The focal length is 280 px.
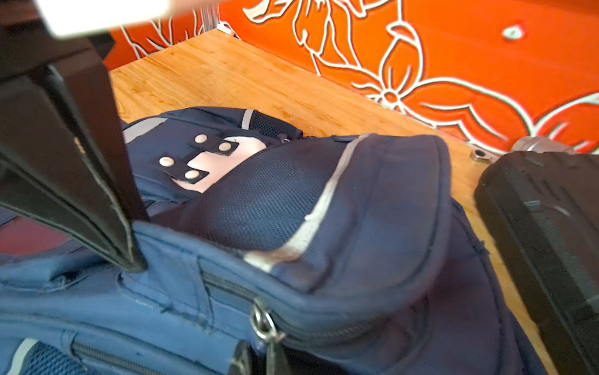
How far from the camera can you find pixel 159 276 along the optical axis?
0.105 m

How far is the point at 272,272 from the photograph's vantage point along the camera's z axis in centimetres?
8.9

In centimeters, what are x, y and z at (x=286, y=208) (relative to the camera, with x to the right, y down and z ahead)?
(-0.7, 1.0, 13.9)

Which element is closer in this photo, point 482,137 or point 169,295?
point 169,295

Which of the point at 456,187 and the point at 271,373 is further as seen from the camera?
the point at 456,187

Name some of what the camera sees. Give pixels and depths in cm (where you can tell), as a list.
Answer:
- metal ring [262,323]
- black oval hard case [579,264]: 26.3 cm

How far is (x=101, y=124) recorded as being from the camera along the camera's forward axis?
0.095 metres

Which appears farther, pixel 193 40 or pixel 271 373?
pixel 193 40

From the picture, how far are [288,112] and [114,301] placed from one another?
0.419 metres

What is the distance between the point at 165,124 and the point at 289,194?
272mm

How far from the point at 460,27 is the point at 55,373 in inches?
21.91

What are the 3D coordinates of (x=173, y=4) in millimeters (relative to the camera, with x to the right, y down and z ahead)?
(-20, -27, 41)

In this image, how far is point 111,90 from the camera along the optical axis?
0.324ft

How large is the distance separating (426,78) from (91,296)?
52.4cm

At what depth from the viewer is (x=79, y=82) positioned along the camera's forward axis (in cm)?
8.7

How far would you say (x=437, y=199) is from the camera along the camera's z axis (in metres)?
0.143

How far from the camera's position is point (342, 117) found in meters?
0.490

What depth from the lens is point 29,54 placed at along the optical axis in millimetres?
76
